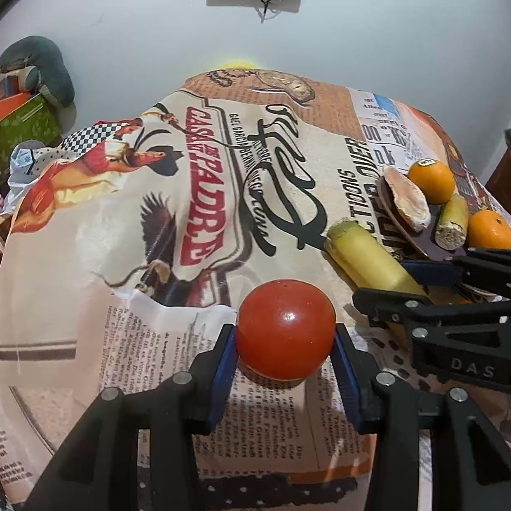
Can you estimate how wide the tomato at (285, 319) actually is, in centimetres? 4.3
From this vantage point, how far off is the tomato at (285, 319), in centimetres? 10.0
